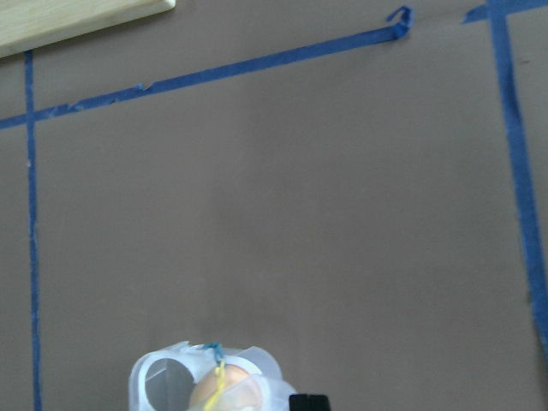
- How far is the spot at pixel (x=450, y=384) from where the picture was taken?
- Approx. 25.9 centimeters
- Determine whether the spot at pixel (x=62, y=26) is positioned farther from the camera than the spot at pixel (x=314, y=291). (yes/no)
- Yes
- What distance separates the spot at pixel (x=317, y=126) from the camera?
- Approx. 29.6 centimeters
